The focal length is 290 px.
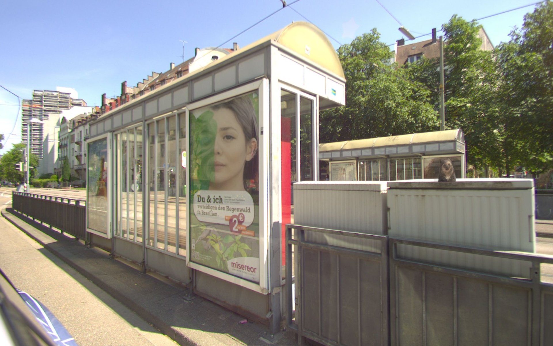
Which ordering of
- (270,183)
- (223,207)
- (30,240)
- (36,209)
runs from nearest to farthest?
(270,183)
(30,240)
(36,209)
(223,207)

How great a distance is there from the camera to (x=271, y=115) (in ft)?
8.27

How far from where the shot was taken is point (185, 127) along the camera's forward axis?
3.37m

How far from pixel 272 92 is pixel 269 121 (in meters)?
0.25

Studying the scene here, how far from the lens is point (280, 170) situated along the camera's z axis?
2.57m

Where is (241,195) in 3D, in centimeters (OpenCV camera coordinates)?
(-184, 139, 1723)

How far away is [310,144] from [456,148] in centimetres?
773

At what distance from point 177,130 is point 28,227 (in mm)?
8617

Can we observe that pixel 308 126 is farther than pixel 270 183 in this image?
Yes

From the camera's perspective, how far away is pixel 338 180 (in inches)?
89.6

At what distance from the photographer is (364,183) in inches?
81.8

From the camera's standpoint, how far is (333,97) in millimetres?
3373

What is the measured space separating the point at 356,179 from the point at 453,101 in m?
22.8

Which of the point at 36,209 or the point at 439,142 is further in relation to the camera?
the point at 36,209

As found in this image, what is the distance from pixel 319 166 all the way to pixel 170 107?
2.09 m

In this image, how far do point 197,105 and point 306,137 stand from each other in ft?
4.23

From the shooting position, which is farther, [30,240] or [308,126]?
[30,240]

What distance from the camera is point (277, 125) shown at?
257 cm

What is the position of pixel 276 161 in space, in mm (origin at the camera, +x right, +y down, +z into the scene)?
(34, -94, 2550)

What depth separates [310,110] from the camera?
3.02m

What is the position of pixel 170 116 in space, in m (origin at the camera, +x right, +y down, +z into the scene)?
(-1.36, -0.73, 3.87)

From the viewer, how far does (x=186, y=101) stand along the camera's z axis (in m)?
3.24

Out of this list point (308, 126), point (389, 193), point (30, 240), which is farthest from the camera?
point (30, 240)
